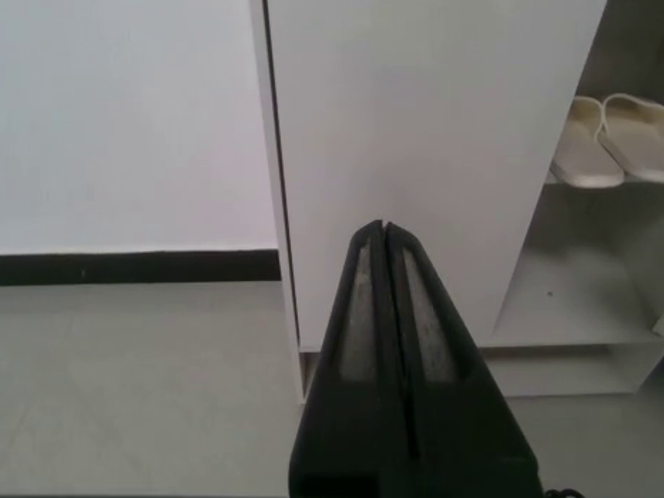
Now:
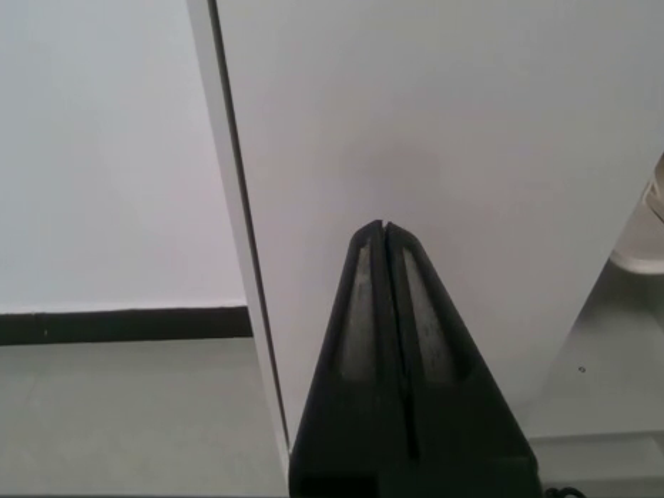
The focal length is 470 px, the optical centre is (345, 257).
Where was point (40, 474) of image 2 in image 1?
[85, 385]
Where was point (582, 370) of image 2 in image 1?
[550, 293]
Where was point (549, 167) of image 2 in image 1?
[503, 79]
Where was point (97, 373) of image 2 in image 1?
[130, 307]
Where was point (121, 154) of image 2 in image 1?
[162, 106]
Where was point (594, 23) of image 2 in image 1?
out of view
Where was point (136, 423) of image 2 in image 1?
[166, 346]
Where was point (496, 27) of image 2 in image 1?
out of view
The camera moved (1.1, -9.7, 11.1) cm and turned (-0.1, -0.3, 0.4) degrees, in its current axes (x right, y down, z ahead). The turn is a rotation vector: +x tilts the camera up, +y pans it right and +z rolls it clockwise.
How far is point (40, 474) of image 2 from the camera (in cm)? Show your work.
In image 1: (85, 385)
Lens distortion: small
Corrected for the turn = (85, 385) rotated by (0.1, 0.3, -0.4) degrees = (89, 386)
Disparity in y = 386 - 474 = -88 px
Pixels from centre = 386 - 257 = 129 px
Depth = (focal length × move down - pixels from centre × move ahead) / disparity = (470 × (-9.7) - 129 × 11.1) / (-88) = (-4559 - 1431.9) / (-88) = -5990.9 / (-88) = 68.1 cm
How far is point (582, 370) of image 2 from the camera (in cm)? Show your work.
In image 1: (550, 293)
Lens distortion: small
Corrected for the turn = (550, 293) rotated by (0.1, 0.3, -0.4) degrees = (553, 291)
Disparity in y = 291 - 370 = -79 px
Pixels from centre = 291 - 257 = 34 px
Depth = (focal length × move down - pixels from centre × move ahead) / disparity = (470 × (-9.7) - 34 × 11.1) / (-79) = (-4559 - 377.4) / (-79) = -4936.4 / (-79) = 62.5 cm
